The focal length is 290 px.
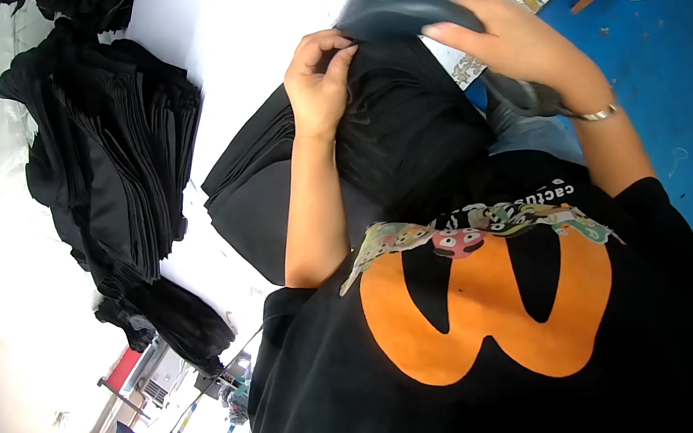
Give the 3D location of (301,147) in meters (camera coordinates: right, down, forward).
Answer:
(-0.052, -0.079, 0.326)

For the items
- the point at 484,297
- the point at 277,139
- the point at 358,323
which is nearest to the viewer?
the point at 484,297

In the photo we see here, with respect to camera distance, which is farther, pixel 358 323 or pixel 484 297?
pixel 358 323

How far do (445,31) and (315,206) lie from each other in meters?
0.23

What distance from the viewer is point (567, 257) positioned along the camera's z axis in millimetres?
118

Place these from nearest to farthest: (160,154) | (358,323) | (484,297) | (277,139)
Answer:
(484,297), (358,323), (277,139), (160,154)

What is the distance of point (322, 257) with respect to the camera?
1.091ft

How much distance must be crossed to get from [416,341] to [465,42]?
8.98 inches

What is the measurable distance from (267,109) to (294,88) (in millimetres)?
121

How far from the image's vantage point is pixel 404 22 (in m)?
0.23

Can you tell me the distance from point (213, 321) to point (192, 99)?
977mm

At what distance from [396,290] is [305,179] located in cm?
20.3

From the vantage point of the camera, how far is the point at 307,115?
1.002ft

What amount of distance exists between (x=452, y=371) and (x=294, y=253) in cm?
24.5

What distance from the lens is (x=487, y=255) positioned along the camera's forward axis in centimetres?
14.8

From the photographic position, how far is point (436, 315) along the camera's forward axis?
14.9 cm

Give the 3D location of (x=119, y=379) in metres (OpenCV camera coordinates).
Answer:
(-3.258, 2.250, 2.665)

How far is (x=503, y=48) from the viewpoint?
0.18m

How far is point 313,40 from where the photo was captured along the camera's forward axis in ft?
0.87

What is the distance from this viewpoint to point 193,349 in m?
1.02

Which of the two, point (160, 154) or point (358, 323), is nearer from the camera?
point (358, 323)

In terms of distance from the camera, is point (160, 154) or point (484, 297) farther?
point (160, 154)

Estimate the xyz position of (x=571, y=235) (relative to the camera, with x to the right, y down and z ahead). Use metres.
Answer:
(0.123, 0.011, 0.124)
